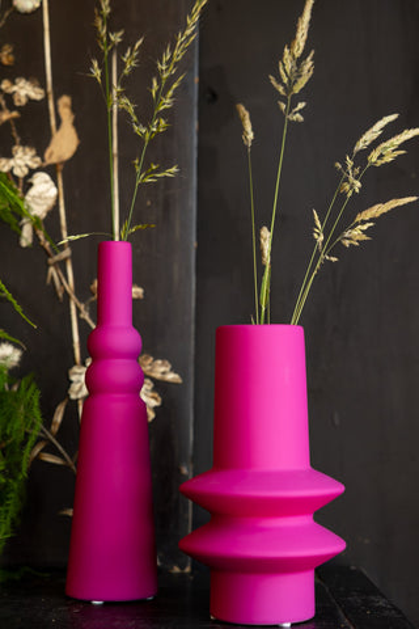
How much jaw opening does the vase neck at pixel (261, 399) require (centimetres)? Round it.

7 centimeters

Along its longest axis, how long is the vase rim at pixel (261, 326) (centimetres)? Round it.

7 centimeters

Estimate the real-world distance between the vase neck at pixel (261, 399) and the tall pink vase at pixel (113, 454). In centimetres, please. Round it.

14 centimeters

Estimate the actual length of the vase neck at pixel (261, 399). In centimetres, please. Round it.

11 centimeters

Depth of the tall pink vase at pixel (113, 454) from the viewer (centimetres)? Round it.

98 centimeters

